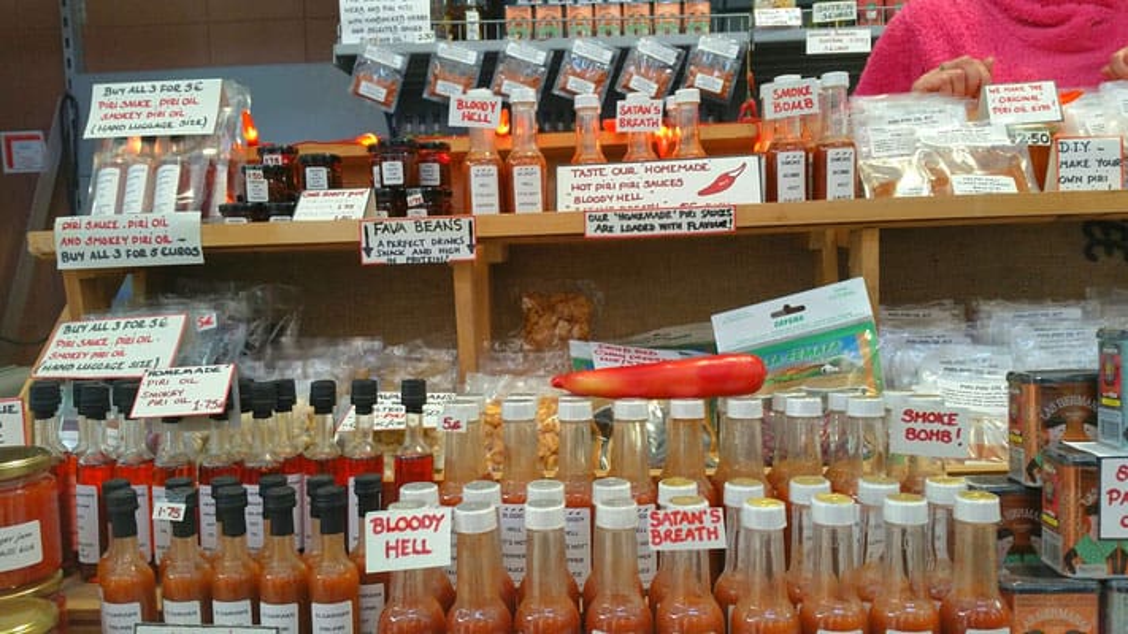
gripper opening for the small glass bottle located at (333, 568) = 1.3in
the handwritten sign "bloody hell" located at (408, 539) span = 2.2in
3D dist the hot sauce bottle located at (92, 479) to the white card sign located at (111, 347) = 5.5in
